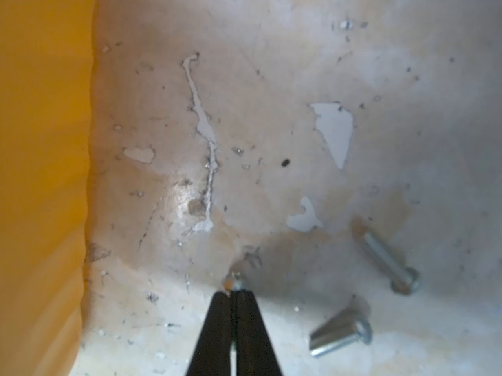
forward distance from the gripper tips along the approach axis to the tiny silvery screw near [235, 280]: 0.009m
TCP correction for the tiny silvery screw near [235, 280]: right: 0.001m / up: 0.004m
